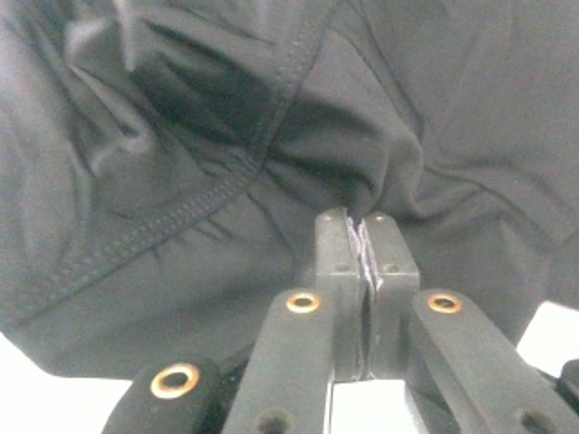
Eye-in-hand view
- How far into the scene is the garment at <201, 136>, counting from the camera? No need to be exact. Say it as you would aloud.
- Thirteen centimetres
- What distance separates the garment at <201, 136> from the surface at <362, 120>? No need to be exact. Say it as you would aloud.
- Five centimetres
- Who is nearer to the camera, the surface at <46, 239> or the surface at <228, 386>?
- The surface at <228, 386>
- Where along the depth axis is the surface at <292, 149>, counting from the camera? No need to be exact. Say it as you would aloud.
- Twelve centimetres
- Find the depth of the surface at <362, 120>. No need to be exact. Say it as you would aloud.
- Twelve centimetres
- More than 31 centimetres between the camera and the surface at <426, 33>?
- No
- The surface at <46, 239> from the surface at <237, 243>, distance? No need to be exact. Say it as you would aloud.
- Five centimetres
- Range to the surface at <237, 243>? No need to be exact. Say it as you would aloud.
- Twelve centimetres
